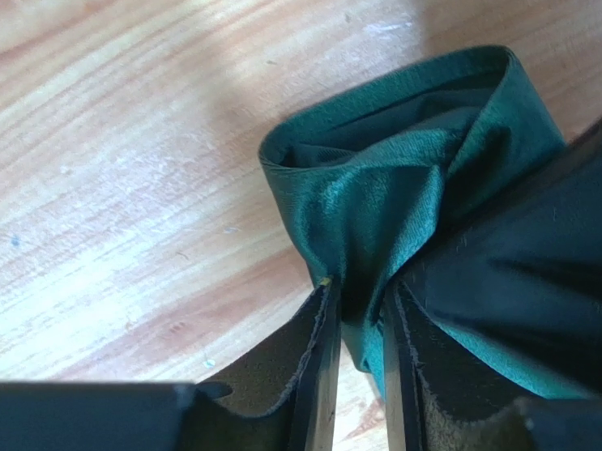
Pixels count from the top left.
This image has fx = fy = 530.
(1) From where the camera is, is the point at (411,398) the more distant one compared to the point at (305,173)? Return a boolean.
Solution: false
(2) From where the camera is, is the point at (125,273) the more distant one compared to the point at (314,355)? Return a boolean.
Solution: true
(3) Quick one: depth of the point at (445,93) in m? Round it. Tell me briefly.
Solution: Maybe 0.14 metres.
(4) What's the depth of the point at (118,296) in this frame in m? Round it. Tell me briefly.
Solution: Somewhere near 0.16 metres.
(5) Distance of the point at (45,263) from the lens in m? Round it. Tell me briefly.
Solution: Its depth is about 0.16 metres.
